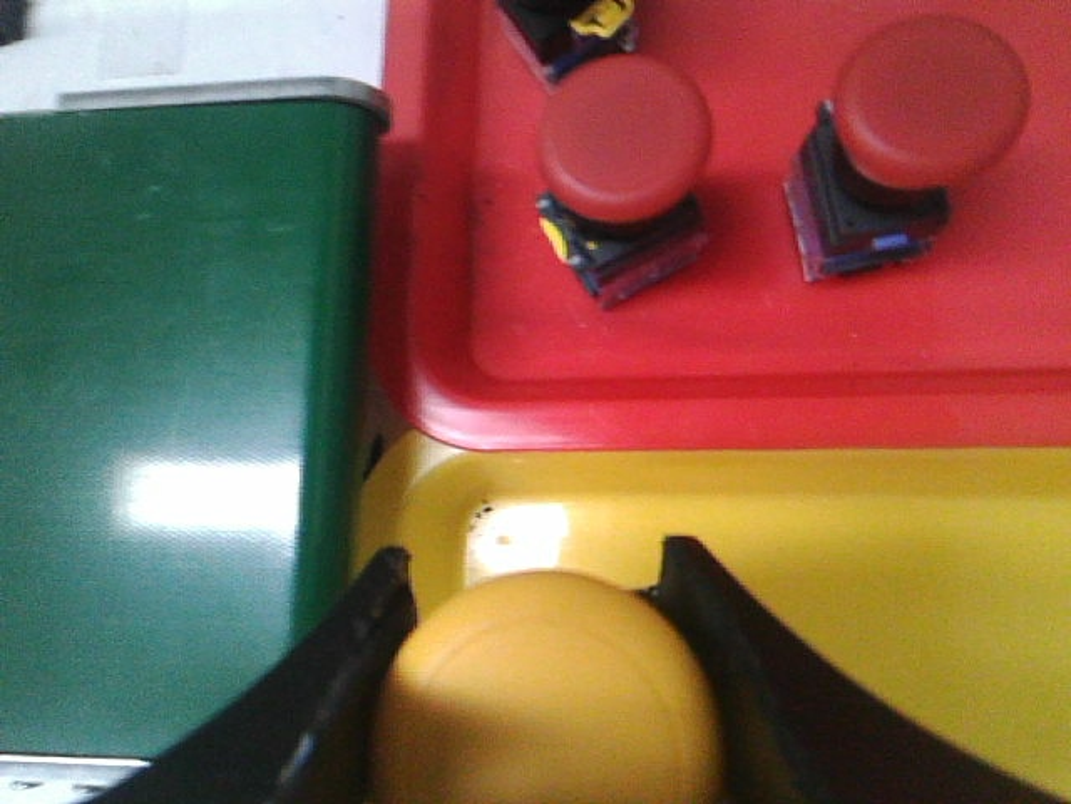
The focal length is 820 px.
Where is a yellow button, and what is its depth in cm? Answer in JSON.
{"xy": [544, 687], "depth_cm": 8.7}
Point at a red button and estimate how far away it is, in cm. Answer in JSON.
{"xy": [626, 124], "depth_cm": 17.4}
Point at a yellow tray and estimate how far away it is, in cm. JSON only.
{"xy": [916, 565], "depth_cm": 22.6}
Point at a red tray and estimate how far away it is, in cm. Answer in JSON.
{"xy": [942, 350], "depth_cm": 23.1}
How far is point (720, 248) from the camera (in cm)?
24.4
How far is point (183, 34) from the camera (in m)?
0.28
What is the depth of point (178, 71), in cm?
27.7
